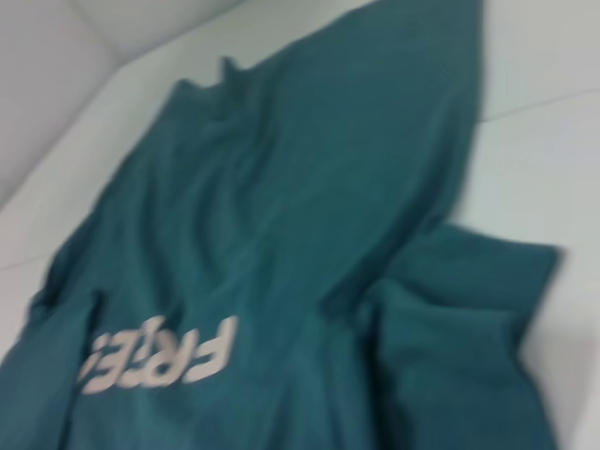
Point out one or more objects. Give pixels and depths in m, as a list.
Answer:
- white table (557, 81): 0.402 m
- shirt (282, 214): 0.478 m

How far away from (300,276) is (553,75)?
228 millimetres

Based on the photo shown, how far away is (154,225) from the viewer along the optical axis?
59.1cm

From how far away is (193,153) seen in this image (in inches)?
26.22

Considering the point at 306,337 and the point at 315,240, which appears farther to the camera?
the point at 315,240

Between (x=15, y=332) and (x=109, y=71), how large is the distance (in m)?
0.735

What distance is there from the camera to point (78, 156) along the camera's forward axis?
95.0cm

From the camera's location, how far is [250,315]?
403 mm

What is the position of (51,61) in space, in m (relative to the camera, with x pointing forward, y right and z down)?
(1.101, -0.467, -0.309)

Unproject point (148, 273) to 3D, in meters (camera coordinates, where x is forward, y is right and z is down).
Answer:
(0.522, -0.137, 0.044)

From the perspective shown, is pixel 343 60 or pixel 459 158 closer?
pixel 459 158

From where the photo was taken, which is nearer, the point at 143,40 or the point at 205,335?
the point at 205,335

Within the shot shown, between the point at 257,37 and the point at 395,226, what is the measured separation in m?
0.568

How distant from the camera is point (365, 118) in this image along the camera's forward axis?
0.514 meters

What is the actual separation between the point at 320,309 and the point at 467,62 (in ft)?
0.855

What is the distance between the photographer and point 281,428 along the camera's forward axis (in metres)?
0.315

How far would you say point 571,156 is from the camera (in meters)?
0.346

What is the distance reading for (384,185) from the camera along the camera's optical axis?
426mm
